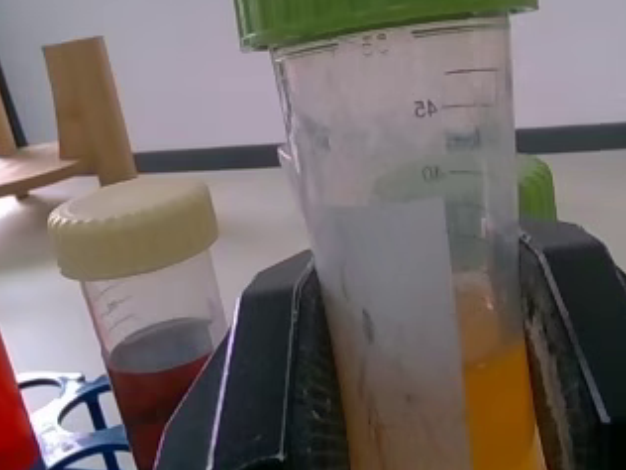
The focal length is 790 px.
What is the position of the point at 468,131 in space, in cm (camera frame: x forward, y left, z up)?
(8.0, -1.6, 1.1)

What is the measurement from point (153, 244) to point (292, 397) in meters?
0.089

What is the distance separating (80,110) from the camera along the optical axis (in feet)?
2.004

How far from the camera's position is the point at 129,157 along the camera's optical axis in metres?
0.630

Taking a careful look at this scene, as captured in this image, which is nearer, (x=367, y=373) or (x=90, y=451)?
(x=367, y=373)

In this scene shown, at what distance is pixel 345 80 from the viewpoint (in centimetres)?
7.9

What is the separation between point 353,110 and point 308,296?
0.075 ft

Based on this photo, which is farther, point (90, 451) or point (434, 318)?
point (90, 451)

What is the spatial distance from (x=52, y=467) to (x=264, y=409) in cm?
14.7

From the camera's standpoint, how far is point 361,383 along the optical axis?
0.293 feet

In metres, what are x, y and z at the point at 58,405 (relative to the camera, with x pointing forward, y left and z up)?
(0.234, 0.076, -0.051)

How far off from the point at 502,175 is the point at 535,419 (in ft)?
0.098

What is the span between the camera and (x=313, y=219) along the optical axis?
0.290 feet

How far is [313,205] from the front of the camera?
0.286 feet

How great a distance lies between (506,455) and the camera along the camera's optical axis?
3.53 inches

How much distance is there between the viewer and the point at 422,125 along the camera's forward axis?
3.11 inches

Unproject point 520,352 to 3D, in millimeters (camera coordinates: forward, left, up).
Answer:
(89, -24, -13)

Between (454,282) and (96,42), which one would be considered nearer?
(454,282)

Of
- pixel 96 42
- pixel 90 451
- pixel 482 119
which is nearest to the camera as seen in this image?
pixel 482 119

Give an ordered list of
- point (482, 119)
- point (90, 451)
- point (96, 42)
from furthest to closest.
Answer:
point (96, 42) > point (90, 451) > point (482, 119)

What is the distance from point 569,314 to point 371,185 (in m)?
0.024

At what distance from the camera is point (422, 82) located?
3.05 inches

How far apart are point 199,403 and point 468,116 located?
1.54 inches
